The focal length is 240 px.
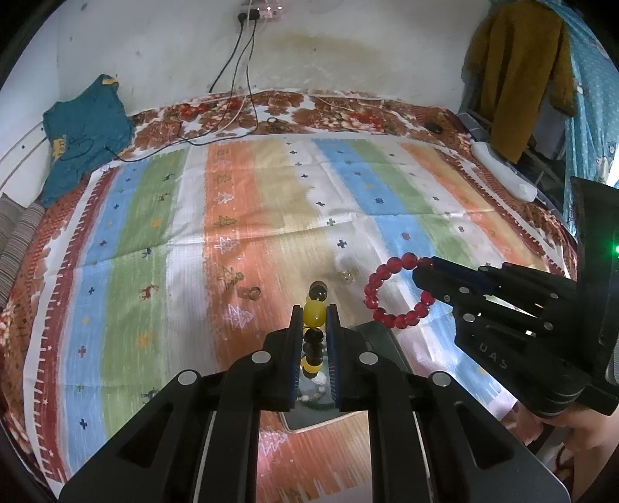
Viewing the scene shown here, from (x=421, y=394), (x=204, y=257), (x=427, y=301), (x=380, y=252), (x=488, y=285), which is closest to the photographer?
(x=421, y=394)

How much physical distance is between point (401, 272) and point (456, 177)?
56.2cm

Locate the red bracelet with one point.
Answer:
(394,290)

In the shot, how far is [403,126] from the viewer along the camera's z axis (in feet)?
2.844

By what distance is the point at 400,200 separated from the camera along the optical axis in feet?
1.737

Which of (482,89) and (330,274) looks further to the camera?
(482,89)

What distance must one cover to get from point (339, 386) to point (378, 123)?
1004mm

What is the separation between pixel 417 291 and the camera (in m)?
0.366

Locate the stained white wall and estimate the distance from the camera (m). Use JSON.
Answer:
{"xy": [348, 53], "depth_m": 0.759}

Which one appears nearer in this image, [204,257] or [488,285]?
[488,285]

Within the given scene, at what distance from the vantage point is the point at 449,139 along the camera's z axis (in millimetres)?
895

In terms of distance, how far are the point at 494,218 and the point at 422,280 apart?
2.108ft

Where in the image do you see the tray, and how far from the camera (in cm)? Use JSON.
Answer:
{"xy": [381, 341], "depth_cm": 25.1}

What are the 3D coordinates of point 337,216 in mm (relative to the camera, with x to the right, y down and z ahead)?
(45, -73, 452)

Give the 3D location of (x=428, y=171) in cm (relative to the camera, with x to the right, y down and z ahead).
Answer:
(37.1, -26.8, 67.1)

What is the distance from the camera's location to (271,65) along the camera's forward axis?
74.5 centimetres

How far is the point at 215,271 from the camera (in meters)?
0.341

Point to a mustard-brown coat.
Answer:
(514, 77)

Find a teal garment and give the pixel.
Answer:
(85, 131)

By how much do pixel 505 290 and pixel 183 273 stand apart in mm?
392

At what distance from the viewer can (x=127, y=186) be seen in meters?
0.449

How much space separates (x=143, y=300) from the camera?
28.5cm

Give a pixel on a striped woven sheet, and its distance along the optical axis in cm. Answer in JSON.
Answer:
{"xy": [270, 216], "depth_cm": 43.5}
